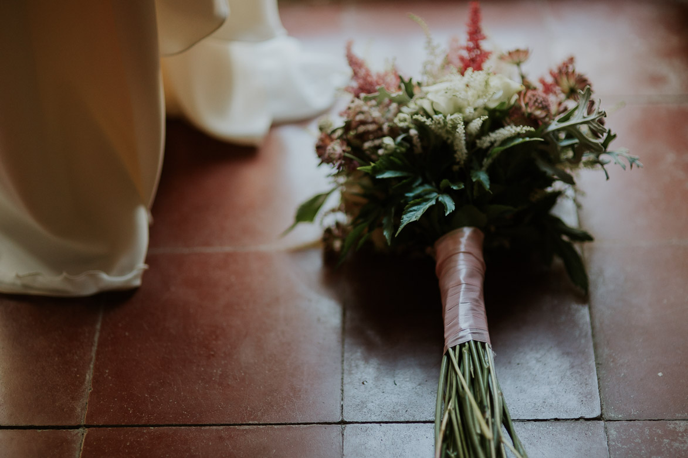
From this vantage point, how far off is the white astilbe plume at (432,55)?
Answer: 901 mm.
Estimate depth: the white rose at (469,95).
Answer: 844 mm.
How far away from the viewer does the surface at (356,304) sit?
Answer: 937 mm.
